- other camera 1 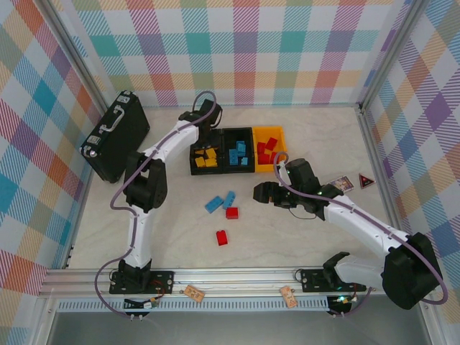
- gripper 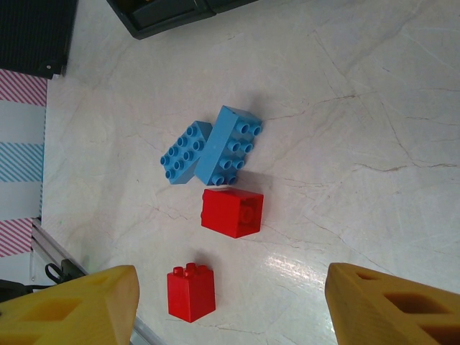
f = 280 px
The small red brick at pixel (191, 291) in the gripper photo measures 0.044 meters across.
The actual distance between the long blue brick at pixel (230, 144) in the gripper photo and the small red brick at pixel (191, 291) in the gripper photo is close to 0.136 meters.
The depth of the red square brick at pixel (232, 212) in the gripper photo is 0.214 meters.
